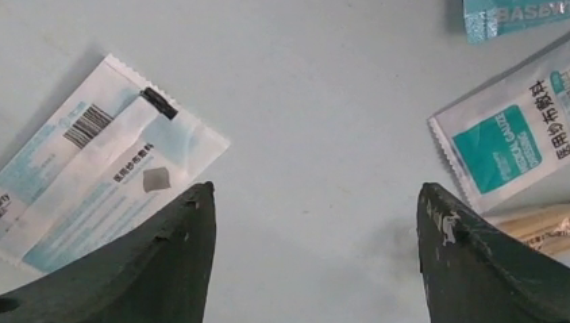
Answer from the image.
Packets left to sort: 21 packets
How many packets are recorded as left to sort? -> There are 21 packets left to sort.
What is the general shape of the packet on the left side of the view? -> Flat and rectangular
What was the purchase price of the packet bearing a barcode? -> Cannot tell from the photo
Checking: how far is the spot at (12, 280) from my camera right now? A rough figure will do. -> 264 mm
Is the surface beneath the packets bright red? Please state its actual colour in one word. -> Grey
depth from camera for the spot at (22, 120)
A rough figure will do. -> 229 mm
